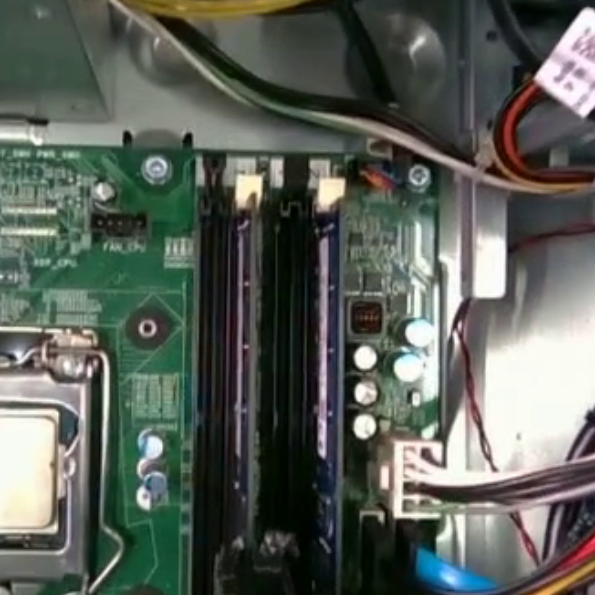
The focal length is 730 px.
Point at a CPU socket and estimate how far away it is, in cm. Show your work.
Position in the image: (4, 435)
Edges: (7, 579), (10, 329)
Span in pixels = √((10 − 7)² + (579 − 329)²) = 250 px
True span ≈ 6.5 cm
Distance from the camera = focal length × true span / span in pixels = 730 × 6.5 / 250 = 19.0 cm
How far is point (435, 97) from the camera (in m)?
0.212
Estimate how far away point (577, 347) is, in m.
0.217
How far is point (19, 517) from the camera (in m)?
0.188
